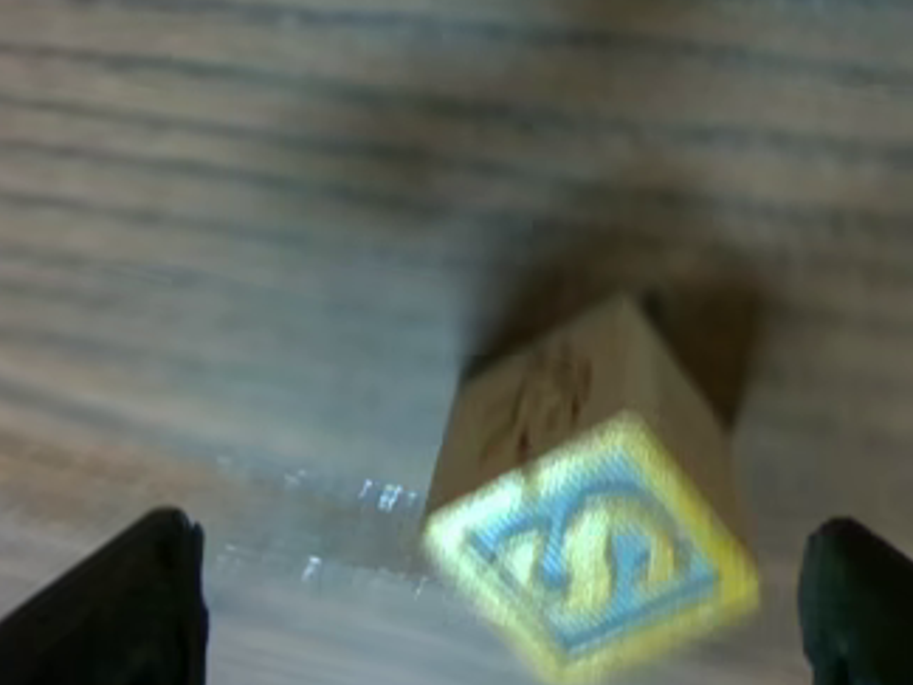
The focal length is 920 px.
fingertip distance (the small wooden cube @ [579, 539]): 1 cm
